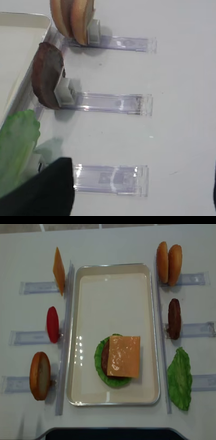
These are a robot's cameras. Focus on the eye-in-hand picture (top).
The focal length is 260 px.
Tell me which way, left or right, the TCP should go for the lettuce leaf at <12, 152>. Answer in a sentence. Relative to the gripper, the lettuce leaf at <12, 152> is on the left.
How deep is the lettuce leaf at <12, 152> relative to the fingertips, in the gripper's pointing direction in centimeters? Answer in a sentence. Along where the gripper points, the separation between its tips and the lettuce leaf at <12, 152> is 13.1 cm.
